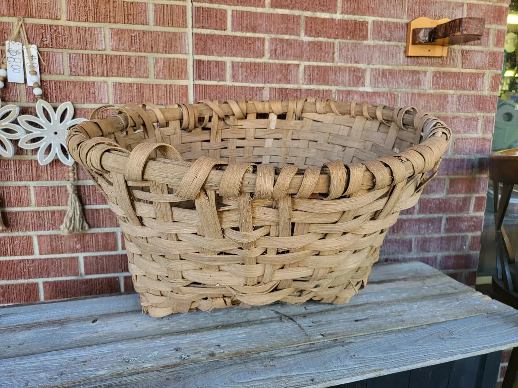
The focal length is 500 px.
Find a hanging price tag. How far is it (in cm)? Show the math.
Pixel: (14, 61)
Opposite edges: (11, 40), (17, 82)
Apparent size = √((17 − 11)² + (82 − 40)²) = 42 px
Real size ≈ 10.4 cm
Distance from the camera = focal length × real size ÷ apparent size = 500 × 10.4 ÷ 42 = 123.8 cm
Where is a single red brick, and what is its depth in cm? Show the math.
Pixel: (72, 92)
Opposite edges: (25, 91), (107, 92)
Apparent size = √((107 − 25)² + (92 − 91)²) = 82 px
Real size ≈ 20.6 cm
Distance from the camera = focal length × real size ÷ apparent size = 500 × 20.6 ÷ 82 = 125.6 cm
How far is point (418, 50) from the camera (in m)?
1.417
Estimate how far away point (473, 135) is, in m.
1.517
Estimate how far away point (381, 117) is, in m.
1.180
